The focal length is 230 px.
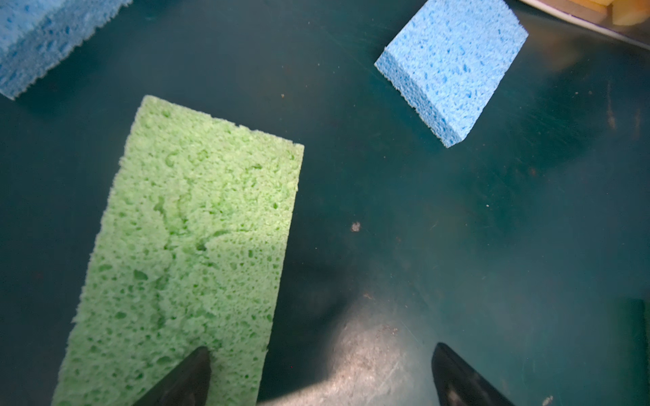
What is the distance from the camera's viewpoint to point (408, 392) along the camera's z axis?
0.133m

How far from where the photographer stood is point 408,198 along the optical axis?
0.482ft

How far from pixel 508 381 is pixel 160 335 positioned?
0.210m

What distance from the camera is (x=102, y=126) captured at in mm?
105

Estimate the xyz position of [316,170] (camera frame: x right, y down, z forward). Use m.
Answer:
(-0.003, -0.027, 0.132)

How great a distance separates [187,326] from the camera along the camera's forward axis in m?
0.086

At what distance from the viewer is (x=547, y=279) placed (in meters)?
0.175

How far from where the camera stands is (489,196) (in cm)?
16.7

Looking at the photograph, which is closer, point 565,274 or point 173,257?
point 173,257

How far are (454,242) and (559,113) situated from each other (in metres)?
0.163

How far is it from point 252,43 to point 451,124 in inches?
5.02

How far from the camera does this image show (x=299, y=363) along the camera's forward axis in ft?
0.387

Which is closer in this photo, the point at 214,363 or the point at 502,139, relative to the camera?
the point at 214,363

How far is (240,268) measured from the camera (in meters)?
0.094

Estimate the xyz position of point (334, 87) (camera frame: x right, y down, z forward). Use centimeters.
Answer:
(0.8, -7.7, 14.1)

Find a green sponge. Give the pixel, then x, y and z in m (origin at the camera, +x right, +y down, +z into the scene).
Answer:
(186,246), at (-0.053, 0.009, 0.090)

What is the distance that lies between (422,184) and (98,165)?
0.572 feet

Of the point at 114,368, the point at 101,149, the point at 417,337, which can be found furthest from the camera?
the point at 417,337
